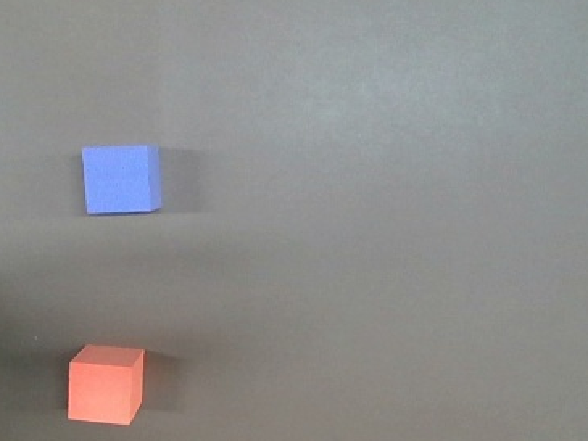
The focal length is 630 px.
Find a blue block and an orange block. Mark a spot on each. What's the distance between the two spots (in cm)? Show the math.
Blue block: at (120, 174), depth ~ 56.4 cm
Orange block: at (107, 375), depth ~ 60.4 cm
Difference across the image ~ 19.0 cm
Depth difference = 60.4 - 56.4 = 4.0 cm
Total distance = sqrt(difference across the image**2 + depth difference**2) = sqrt(19.0**2 + 4.0**2) = 19.4 cm
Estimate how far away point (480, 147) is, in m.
0.604
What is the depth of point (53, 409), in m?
0.677
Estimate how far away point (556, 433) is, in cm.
66.1
